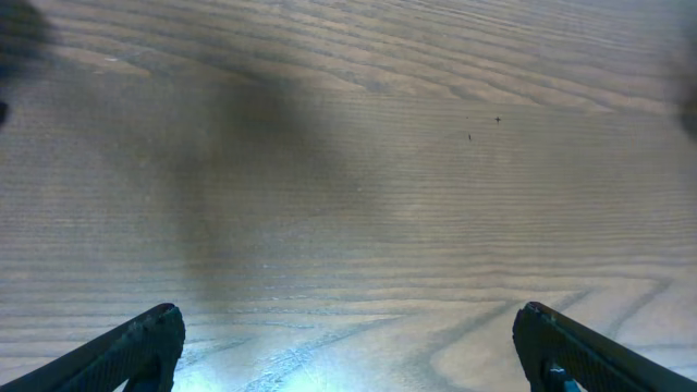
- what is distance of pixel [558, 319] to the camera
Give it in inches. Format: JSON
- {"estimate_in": 3.2}
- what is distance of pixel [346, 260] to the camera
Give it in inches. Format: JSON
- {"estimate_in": 10.4}
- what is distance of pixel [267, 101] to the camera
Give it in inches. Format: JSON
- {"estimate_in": 10.5}
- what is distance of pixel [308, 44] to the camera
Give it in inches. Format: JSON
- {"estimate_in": 11.2}
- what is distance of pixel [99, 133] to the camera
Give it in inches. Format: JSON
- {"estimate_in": 9.0}
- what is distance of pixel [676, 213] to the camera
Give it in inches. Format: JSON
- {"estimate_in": 14.8}
